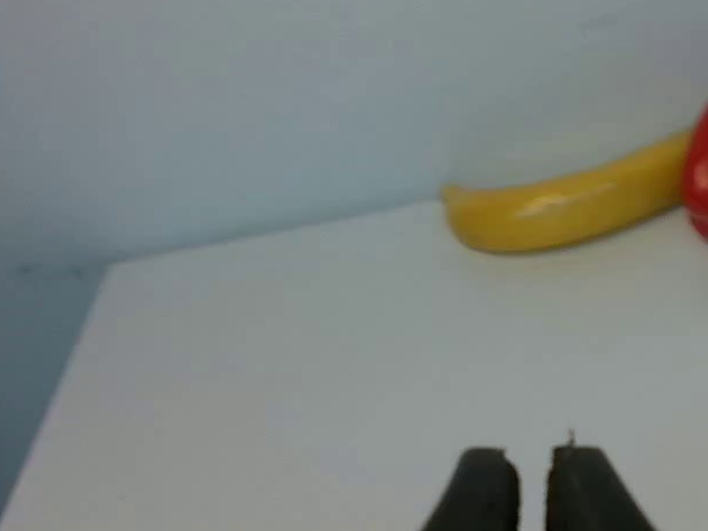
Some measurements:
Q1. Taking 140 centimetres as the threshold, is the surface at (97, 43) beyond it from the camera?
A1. No

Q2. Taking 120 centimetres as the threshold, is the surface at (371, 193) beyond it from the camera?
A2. No

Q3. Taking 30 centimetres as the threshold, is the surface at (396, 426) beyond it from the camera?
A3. Yes

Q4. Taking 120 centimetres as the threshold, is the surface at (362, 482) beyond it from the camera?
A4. No

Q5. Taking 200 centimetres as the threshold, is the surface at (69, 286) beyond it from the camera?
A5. No

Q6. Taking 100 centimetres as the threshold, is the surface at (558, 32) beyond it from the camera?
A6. No

